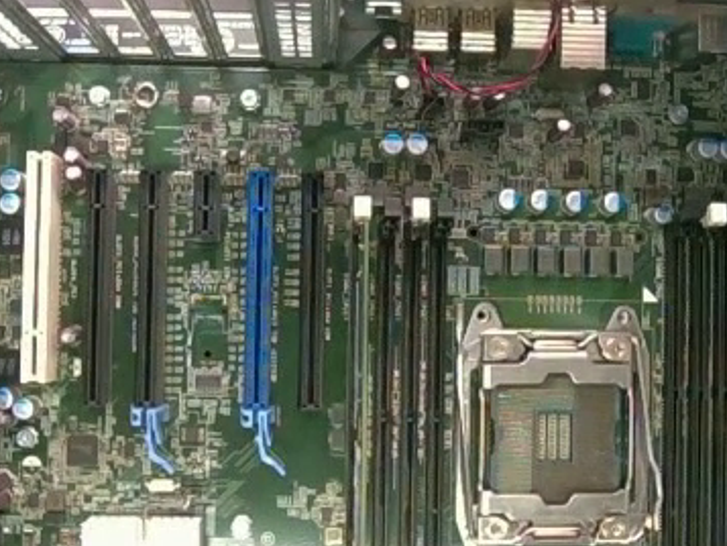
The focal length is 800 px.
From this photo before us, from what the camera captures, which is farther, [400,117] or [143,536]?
[400,117]

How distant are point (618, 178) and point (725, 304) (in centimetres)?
6.6

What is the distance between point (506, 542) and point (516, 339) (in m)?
0.08

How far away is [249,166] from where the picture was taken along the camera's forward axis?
314 millimetres

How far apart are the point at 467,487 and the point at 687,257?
126 mm

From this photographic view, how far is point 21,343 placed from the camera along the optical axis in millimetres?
304

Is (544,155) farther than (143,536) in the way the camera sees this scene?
Yes

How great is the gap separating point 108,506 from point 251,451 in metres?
0.06

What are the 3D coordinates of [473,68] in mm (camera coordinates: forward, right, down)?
(320, 43, -81)

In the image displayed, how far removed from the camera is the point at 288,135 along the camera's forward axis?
1.034 ft

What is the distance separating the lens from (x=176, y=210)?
0.31m

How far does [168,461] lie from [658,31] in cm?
25.3

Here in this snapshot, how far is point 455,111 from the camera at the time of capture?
0.32 meters

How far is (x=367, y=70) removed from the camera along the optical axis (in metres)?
0.32

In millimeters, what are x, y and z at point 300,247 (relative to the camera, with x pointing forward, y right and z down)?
(312, -25, -10)

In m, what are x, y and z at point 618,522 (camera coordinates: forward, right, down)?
(0.310, 0.099, 0.097)

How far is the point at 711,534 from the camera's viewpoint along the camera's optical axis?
1.032 feet

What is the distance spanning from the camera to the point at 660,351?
1.047ft

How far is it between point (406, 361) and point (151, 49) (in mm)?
153

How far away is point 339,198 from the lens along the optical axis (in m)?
0.32
